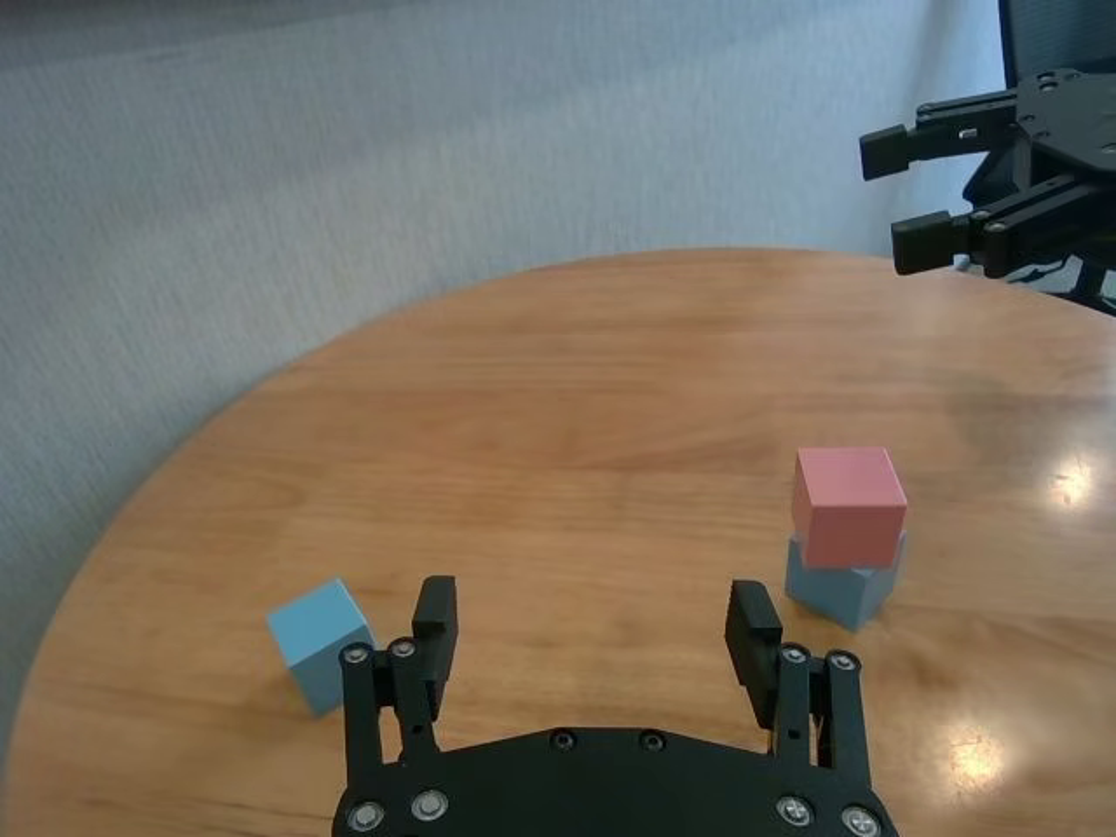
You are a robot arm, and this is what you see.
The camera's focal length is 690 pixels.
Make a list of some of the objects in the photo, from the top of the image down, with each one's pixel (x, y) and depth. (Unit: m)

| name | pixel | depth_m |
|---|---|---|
| pink cube | [848, 504] | 0.220 |
| blue cube | [850, 597] | 0.244 |
| blue cube | [311, 632] | 0.244 |

